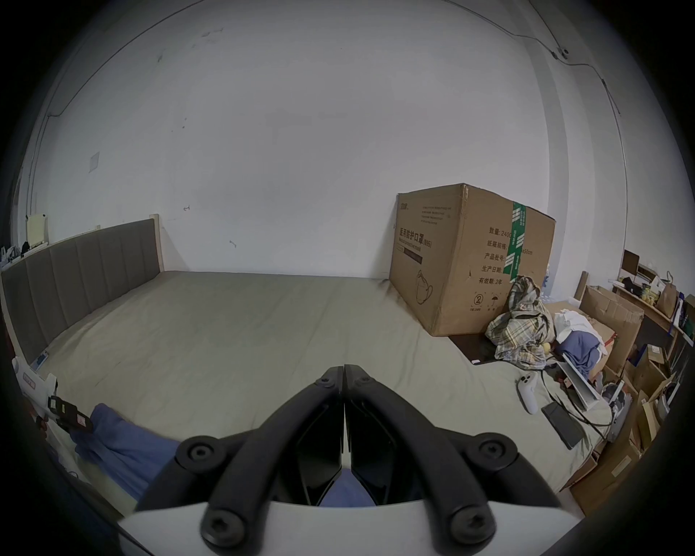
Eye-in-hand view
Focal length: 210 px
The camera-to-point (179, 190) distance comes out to 910 mm.
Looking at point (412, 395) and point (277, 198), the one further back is point (277, 198).
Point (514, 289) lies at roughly 592 mm from the camera.
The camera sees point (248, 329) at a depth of 584 mm.
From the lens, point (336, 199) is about 1038 mm away.
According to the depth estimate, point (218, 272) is 1084 mm from the camera.
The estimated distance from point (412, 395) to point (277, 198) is 1056 mm.
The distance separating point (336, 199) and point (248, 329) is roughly 779 mm.
